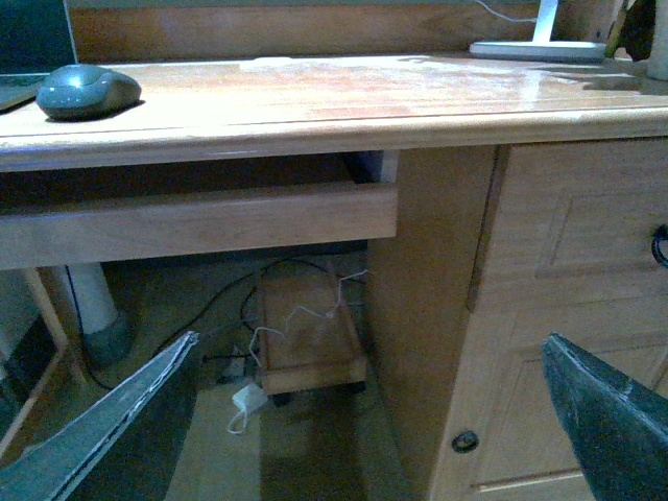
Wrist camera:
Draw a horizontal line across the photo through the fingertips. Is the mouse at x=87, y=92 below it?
no
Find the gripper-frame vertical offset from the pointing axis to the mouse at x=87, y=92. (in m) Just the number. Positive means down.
-0.019
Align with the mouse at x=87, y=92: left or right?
left
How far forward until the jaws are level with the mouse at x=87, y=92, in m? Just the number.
0.266
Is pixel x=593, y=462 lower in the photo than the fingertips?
yes
